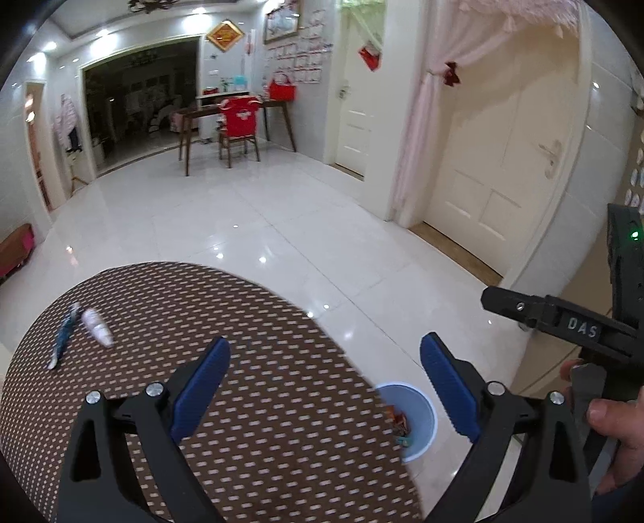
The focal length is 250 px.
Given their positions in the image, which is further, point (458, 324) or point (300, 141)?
point (300, 141)

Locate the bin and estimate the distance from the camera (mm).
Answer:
[418,423], 612 mm

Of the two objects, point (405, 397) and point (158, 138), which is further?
point (158, 138)

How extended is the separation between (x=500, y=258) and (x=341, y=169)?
1.864 m

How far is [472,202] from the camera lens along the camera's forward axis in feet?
4.745

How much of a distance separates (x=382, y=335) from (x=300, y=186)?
5.097 ft

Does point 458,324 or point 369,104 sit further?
point 369,104

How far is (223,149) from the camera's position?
281.5cm

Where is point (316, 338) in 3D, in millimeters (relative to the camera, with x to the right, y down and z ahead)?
(-7, 68, 235)

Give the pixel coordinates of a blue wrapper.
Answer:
(65, 333)

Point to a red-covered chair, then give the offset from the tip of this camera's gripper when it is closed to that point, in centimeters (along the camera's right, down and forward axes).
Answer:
(239,121), offset (-88.7, -157.5, 201.8)

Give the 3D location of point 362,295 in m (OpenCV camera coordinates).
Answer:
(0.190, 0.131, 1.212)

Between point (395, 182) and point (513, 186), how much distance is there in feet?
2.668

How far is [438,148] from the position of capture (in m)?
1.396

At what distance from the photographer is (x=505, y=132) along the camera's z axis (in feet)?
3.379

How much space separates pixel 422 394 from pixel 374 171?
4.919 feet

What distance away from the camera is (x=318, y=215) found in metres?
1.761

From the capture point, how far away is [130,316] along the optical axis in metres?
0.222

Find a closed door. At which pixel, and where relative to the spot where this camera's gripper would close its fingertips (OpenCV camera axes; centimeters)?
(511, 160), offset (114.4, -69.7, 95.7)

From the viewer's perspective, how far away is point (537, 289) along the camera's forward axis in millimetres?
1056

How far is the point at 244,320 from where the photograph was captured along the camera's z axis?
0.242 meters

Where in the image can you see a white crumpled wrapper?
(96, 328)
